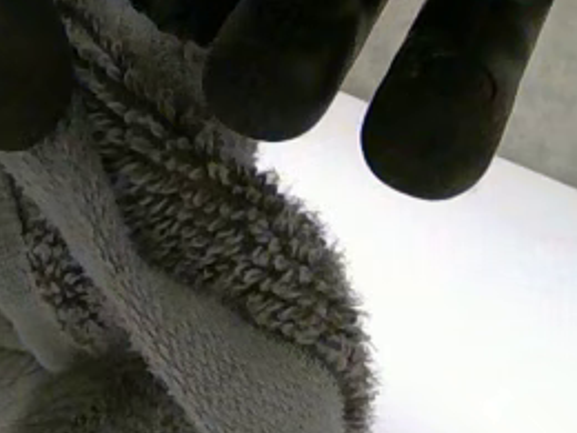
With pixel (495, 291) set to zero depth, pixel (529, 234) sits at 0.087 meters.
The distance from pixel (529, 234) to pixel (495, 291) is 0.099 meters.
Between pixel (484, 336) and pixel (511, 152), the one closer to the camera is pixel (484, 336).
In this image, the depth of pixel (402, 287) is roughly 0.432 meters.
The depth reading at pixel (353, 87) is 0.704 meters.
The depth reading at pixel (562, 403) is 0.381 meters.
